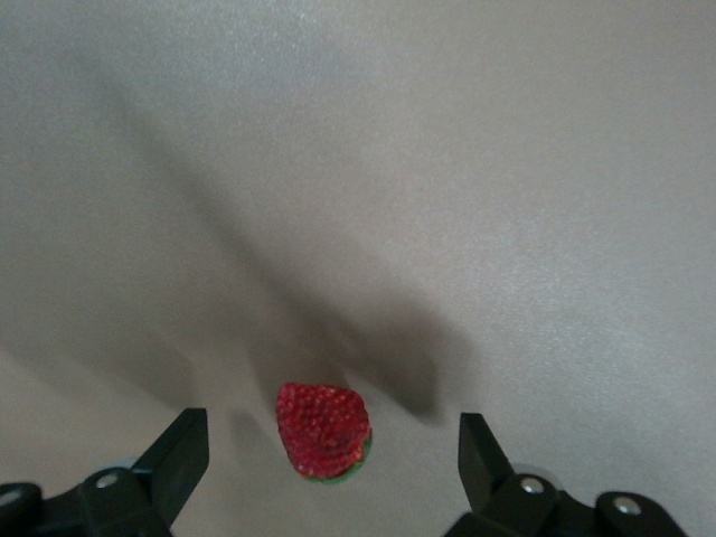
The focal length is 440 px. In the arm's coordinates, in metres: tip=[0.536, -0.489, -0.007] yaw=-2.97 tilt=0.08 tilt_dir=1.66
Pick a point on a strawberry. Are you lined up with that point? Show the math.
Strawberry: pixel (324, 425)
Spot straight below the gripper: (334, 437)
Error right in the picture ≈ -0.001 m
Error up in the picture ≈ 0.015 m
Picture right, in the arm's axes = (cos(yaw), sin(yaw)) = (cos(-2.97), sin(-2.97)) = (-0.985, -0.171)
Picture up, in the arm's axes = (-sin(yaw), cos(yaw)) = (0.171, -0.985)
Move = error right × picture right + error up × picture up = -0.001 × (-0.985, -0.171) + 0.015 × (0.171, -0.985) = (0.004, -0.015) m
New position = tip + move = (0.536, -0.489) + (0.004, -0.015) = (0.540, -0.504) m
Distance to move = √(0.004² + (-0.015)²) = 0.016 m
Lined up (within 0.02 m)? 0.016 < 0.02, so yes
